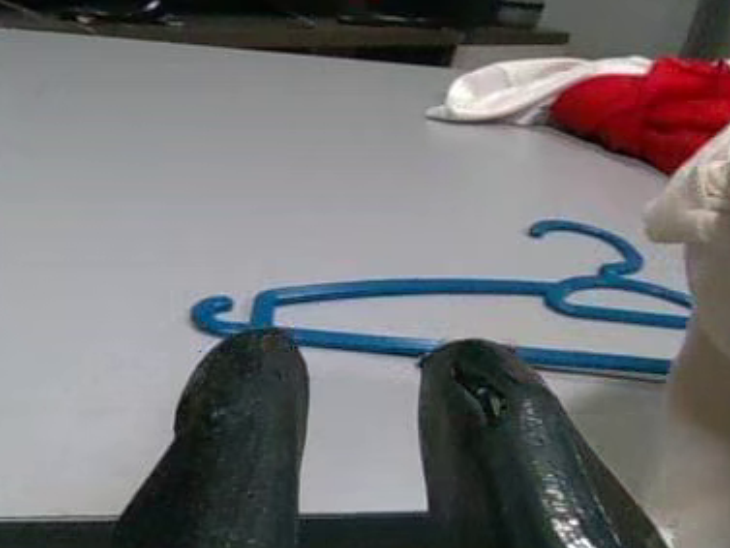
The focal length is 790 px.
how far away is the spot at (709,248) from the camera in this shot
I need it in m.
0.187 m.
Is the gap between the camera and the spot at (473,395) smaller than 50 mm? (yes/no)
No.
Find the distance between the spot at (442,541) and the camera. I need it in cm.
8.4 cm.
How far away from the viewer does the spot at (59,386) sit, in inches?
9.1 in.
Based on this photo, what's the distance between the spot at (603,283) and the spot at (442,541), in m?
0.299 m.
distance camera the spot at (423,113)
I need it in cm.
68.6 cm.
